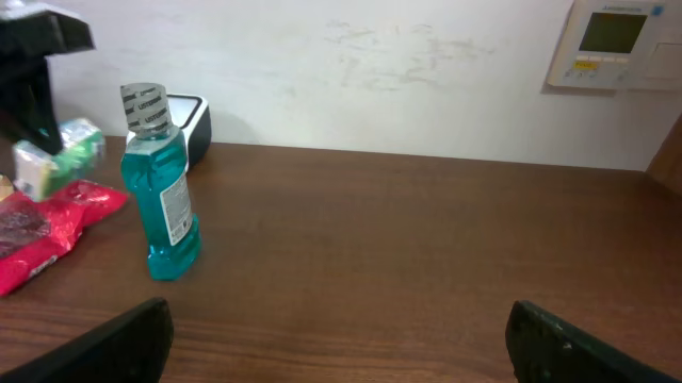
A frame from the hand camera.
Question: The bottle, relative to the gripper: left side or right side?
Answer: Left.

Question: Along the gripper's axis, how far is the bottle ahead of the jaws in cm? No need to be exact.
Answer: Approx. 18 cm.

